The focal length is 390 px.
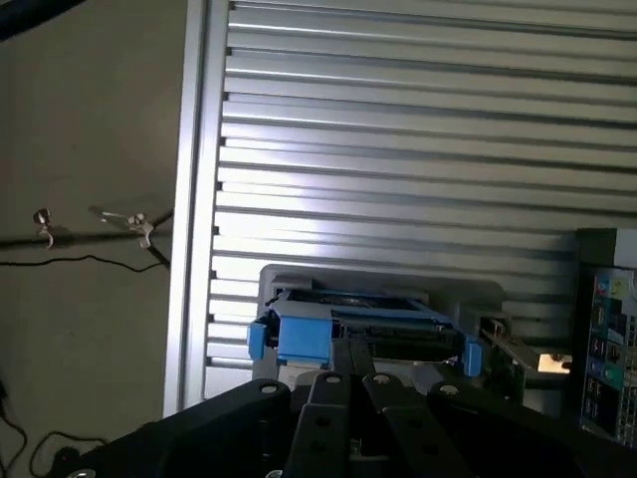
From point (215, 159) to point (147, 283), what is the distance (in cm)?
105.2

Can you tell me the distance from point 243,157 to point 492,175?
0.224 meters

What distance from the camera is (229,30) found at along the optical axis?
352mm

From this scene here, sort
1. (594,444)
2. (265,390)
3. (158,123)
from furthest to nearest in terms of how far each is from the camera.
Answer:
1. (158,123)
2. (265,390)
3. (594,444)

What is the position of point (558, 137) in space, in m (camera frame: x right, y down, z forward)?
(0.216, -0.095, 0.348)

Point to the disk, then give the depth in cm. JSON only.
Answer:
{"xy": [359, 324], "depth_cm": 20.5}

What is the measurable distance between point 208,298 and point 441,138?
0.835ft

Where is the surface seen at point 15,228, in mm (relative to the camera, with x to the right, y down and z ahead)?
(-1026, -50, 1312)

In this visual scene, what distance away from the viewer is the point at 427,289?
35.3 centimetres

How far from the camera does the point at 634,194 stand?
1.143 feet

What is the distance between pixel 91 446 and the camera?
1296 millimetres

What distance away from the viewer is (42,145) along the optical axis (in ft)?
4.273

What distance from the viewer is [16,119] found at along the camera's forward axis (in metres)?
1.304

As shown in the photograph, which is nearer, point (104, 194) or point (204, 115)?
point (204, 115)

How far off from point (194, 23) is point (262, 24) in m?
0.061

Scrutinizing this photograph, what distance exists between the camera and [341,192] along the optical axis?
0.352 meters

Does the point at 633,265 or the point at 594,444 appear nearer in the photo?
the point at 594,444

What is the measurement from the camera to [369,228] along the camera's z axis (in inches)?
13.88
